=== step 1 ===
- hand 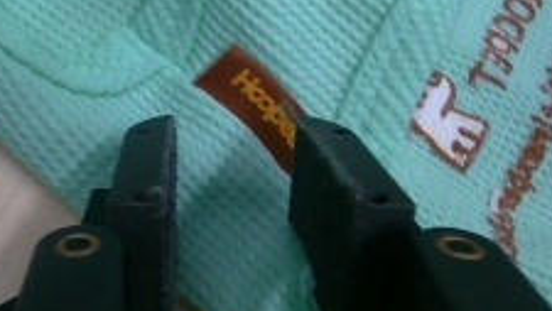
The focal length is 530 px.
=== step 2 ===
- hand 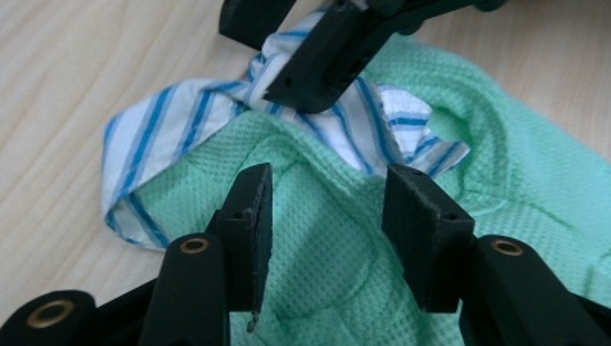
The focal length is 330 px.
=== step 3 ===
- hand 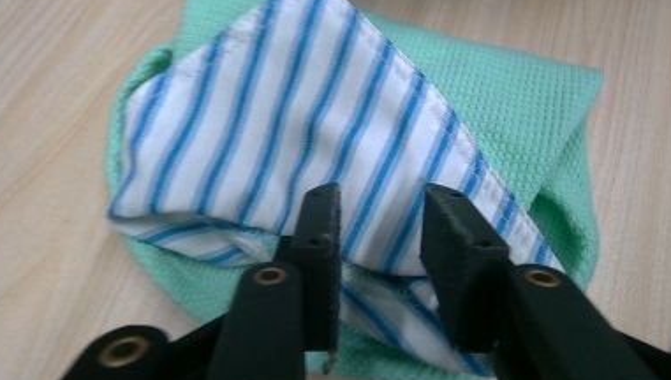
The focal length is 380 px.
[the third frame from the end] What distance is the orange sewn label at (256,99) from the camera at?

The photo places the orange sewn label at (256,99) at a depth of 102 mm.

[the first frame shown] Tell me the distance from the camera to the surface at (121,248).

The photo places the surface at (121,248) at a depth of 67 mm.

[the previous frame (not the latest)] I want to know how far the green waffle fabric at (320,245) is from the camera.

The green waffle fabric at (320,245) sits 118 mm from the camera.

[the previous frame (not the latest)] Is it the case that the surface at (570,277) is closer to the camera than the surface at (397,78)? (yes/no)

Yes

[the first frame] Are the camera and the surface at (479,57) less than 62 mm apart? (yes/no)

No

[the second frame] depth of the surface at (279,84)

The surface at (279,84) sits 98 mm from the camera.

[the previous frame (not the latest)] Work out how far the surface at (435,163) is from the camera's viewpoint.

The surface at (435,163) has a depth from the camera of 110 mm.

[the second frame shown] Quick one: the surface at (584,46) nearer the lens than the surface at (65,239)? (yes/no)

No

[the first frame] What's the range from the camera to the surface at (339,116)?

From where the picture was taken, the surface at (339,116) is about 107 mm away.

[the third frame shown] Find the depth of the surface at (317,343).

The surface at (317,343) lies at roughly 71 mm from the camera.

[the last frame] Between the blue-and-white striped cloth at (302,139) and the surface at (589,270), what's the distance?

From the blue-and-white striped cloth at (302,139) to the surface at (589,270) it is 93 mm.

